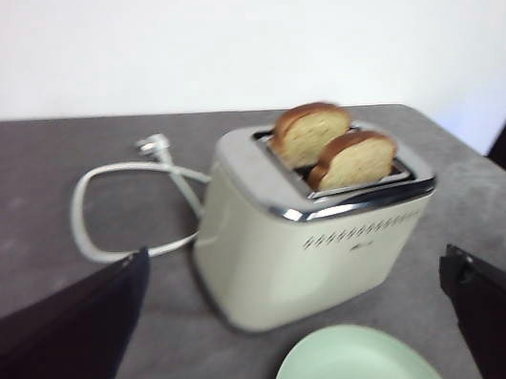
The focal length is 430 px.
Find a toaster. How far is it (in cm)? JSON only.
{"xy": [300, 241], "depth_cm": 40.0}
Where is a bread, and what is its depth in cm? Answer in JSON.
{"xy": [357, 158], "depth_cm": 43.8}
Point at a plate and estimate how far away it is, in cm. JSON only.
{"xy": [362, 368], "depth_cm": 47.0}
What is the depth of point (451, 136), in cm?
111.4
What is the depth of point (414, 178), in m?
0.488
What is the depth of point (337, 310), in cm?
53.8
